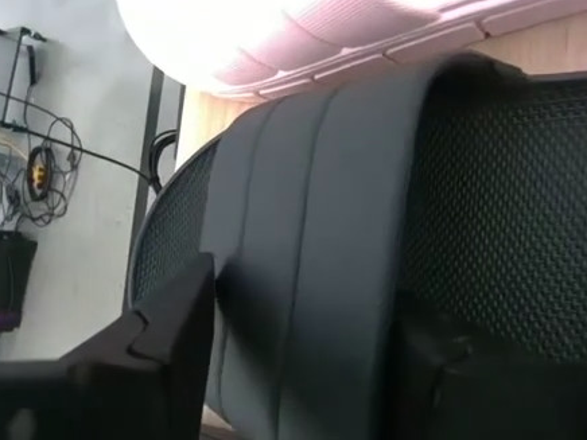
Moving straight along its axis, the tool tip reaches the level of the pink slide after 4.2 centimetres.
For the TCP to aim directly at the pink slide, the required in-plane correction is 0.3 centimetres to the left and 6.0 centimetres up.
